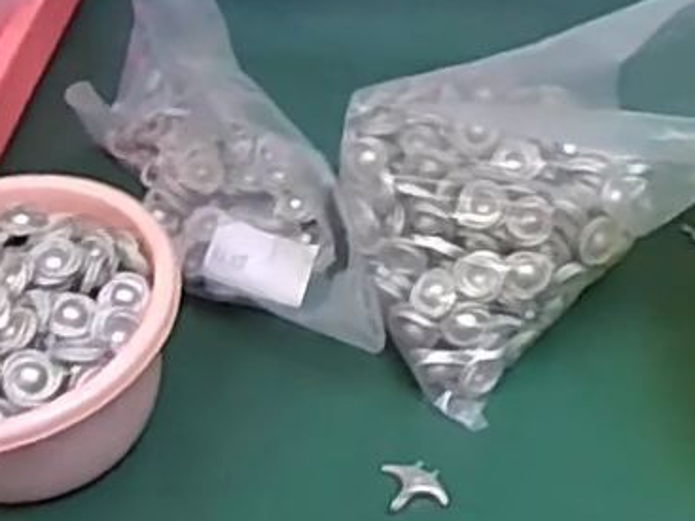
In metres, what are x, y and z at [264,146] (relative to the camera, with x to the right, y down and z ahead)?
(-0.044, -0.060, 0.559)

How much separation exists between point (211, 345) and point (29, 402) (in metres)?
0.124

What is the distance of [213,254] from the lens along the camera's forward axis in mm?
531

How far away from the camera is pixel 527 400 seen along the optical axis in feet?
1.608

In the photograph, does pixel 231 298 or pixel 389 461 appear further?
pixel 231 298

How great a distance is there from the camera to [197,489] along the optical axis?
1.535 feet

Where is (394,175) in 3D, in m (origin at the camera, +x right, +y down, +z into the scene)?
(0.021, -0.038, 0.474)

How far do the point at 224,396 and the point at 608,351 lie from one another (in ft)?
0.610

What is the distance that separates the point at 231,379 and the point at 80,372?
10.7 centimetres

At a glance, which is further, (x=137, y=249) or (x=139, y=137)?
(x=139, y=137)

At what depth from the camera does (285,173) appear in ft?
1.802

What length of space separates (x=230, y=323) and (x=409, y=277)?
0.322 feet

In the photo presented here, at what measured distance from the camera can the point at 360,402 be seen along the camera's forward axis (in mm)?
496

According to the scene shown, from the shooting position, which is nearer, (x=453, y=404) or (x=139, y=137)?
(x=453, y=404)

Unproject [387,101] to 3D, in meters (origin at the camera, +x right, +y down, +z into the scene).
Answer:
(0.019, -0.075, 0.500)

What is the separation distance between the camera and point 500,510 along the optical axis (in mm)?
451

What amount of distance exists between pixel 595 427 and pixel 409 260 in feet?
0.370

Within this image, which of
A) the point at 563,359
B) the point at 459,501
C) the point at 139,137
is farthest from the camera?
the point at 139,137

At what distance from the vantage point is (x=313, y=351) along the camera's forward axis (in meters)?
0.515

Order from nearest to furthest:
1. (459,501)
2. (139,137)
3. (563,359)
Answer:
(459,501) → (563,359) → (139,137)

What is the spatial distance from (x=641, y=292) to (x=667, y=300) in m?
0.013

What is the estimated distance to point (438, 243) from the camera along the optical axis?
0.472 m

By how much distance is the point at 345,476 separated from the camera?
46.7 cm
